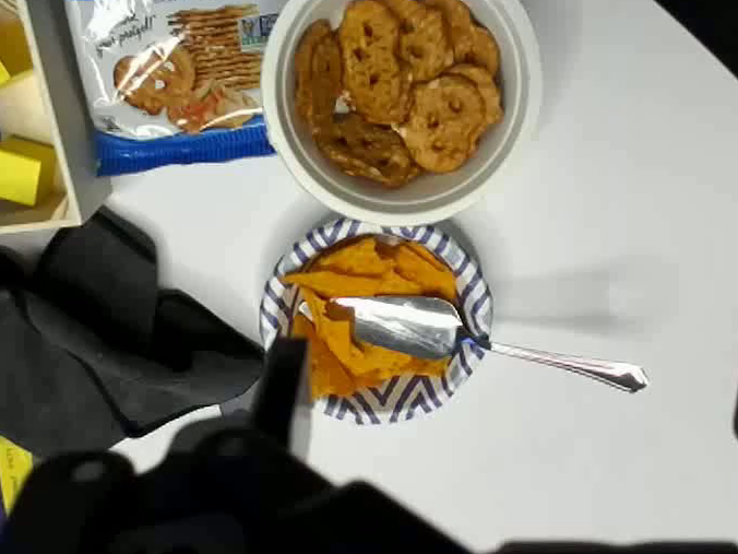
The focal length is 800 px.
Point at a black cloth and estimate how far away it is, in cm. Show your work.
Location: (85, 355)
Opposite edges: (52, 241), (131, 435)
Span in the image = sqrt((131 - 52)^2 + (435 - 241)^2) = 209 px
True span ≈ 14.0 cm
Depth = focal length * true span / span in the image = 800 * 14.0 / 209 = 53.6 cm
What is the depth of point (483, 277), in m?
0.516
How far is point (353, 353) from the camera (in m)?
0.544
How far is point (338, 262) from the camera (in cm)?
50.5
